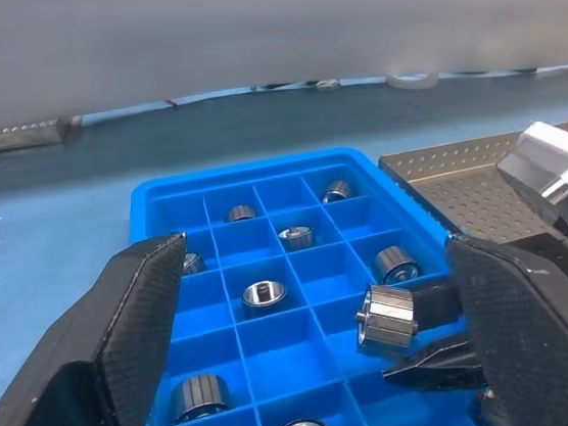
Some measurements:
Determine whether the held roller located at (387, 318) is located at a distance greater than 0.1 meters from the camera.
yes
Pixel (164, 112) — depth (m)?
Its depth is about 0.695 meters.
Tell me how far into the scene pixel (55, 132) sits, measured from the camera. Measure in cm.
Maybe 60.7 centimeters.
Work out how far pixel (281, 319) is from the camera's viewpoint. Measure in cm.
Looks like 27.0 centimeters.
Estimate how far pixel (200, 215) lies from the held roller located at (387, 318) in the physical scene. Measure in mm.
They're about 233 millimeters apart.
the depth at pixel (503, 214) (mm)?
About 414 millimeters.
